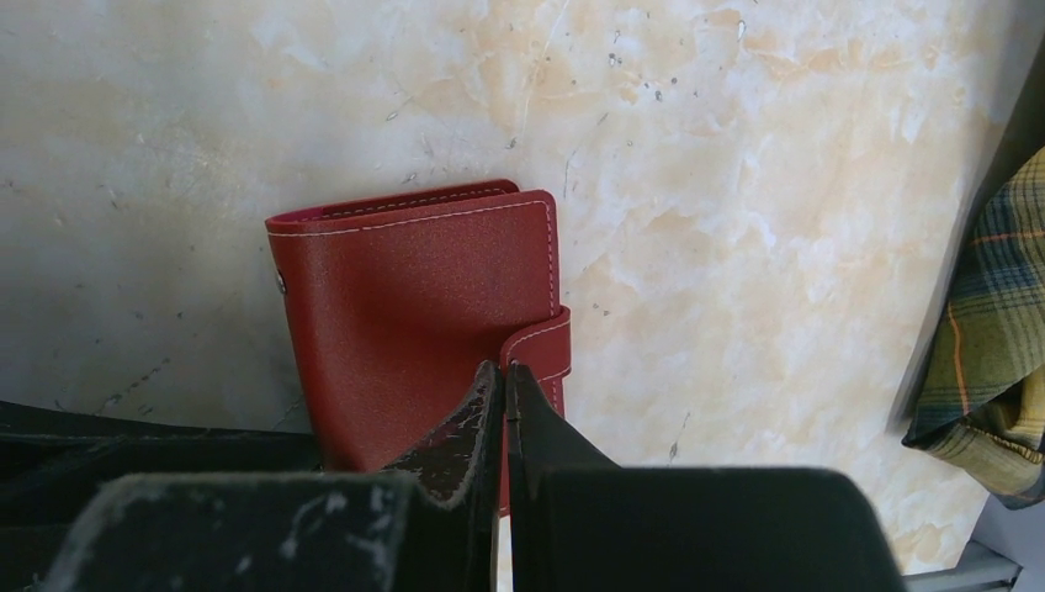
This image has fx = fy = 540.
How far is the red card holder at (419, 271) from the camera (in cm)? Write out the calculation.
Physical span ≈ 7.7 cm
Edge pixels: (293, 349), (559, 293)
Span in pixels = √((559 − 293)² + (349 − 293)²) = 272 px
Distance = focal length × physical span / span in pixels = 540 × 7.7 / 272 = 15.3 cm
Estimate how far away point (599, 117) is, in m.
0.172
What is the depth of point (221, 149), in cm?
13.4
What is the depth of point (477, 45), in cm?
15.1
